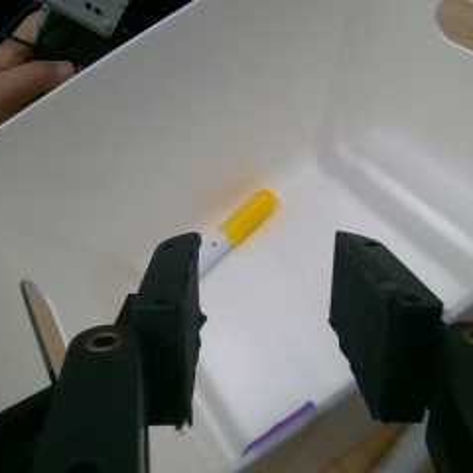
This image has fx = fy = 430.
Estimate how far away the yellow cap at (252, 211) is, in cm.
29.8
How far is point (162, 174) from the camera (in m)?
0.259
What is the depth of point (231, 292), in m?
0.280
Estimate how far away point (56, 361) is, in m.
0.179
